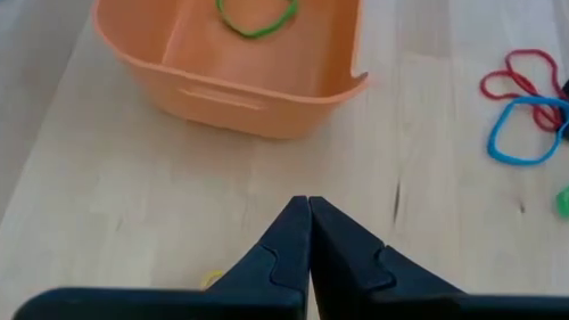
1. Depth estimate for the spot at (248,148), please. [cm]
The camera is 24.4 cm from the spot at (248,148).
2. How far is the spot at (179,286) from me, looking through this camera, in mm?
Roughly 209 mm.
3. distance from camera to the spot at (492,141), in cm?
27.0 cm from the camera.
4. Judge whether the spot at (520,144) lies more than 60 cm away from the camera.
no
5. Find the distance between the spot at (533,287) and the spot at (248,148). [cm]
They're about 19.9 cm apart.
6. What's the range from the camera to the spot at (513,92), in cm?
That's 29.0 cm.
